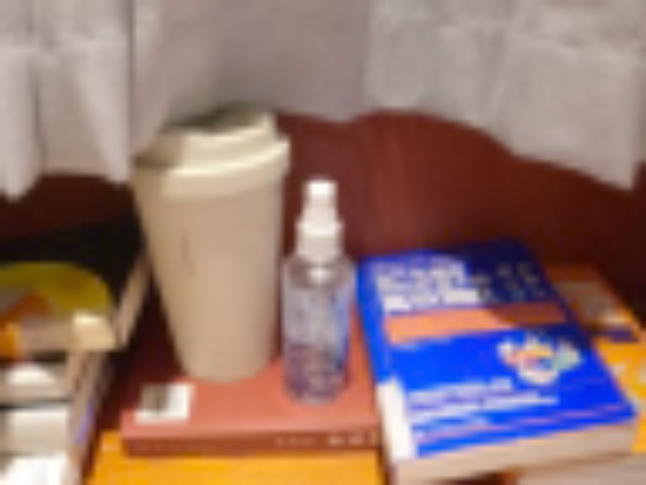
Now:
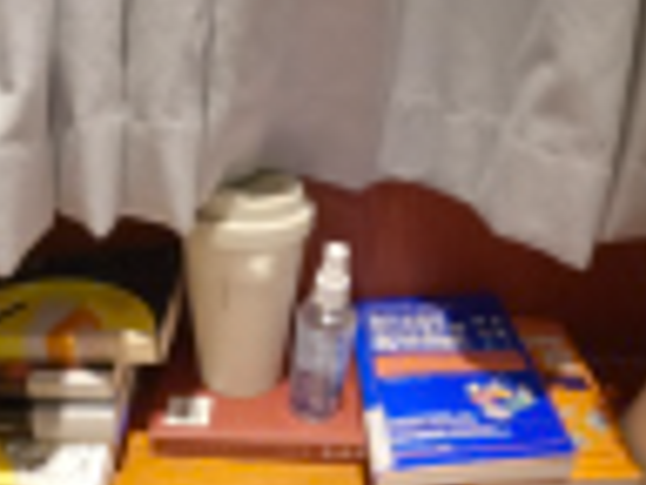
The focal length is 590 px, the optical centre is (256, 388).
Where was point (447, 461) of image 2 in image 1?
[482, 440]
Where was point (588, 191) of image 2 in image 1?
[625, 89]
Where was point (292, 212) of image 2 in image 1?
[260, 147]
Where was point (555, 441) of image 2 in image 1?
[608, 406]
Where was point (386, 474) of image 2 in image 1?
[408, 462]
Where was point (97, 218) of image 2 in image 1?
[8, 174]
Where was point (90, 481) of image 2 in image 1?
out of view
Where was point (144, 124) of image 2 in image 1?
[54, 53]
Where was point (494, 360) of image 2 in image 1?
[527, 314]
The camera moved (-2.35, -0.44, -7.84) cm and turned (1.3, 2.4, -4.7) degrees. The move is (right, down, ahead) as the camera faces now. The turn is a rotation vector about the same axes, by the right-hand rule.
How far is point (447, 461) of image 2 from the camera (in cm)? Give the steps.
Same point in image 1: (482, 440)
Lens distortion: too large to triangulate
Estimated depth ~ 37.9 cm
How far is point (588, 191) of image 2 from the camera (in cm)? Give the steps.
Same point in image 1: (625, 89)
Lens distortion: too large to triangulate
Estimated depth ~ 29.9 cm
